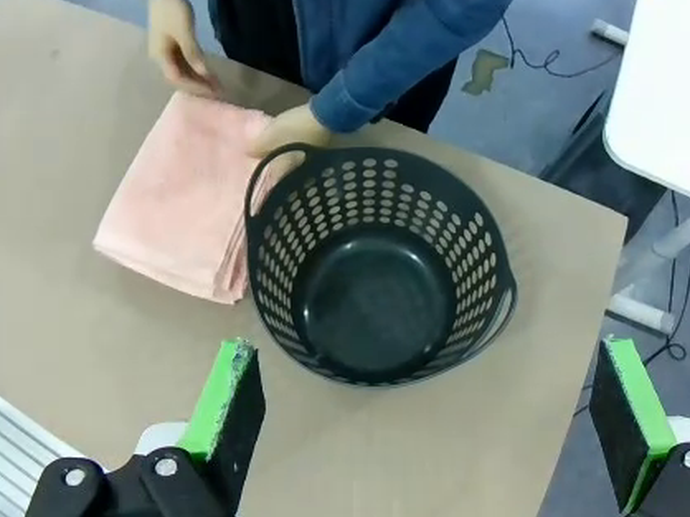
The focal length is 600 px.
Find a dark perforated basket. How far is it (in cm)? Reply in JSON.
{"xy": [382, 281], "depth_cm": 75.1}
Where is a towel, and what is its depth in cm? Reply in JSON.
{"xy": [174, 222], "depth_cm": 71.0}
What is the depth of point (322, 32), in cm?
70.6
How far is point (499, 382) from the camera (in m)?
0.716
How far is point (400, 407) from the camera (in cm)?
69.6
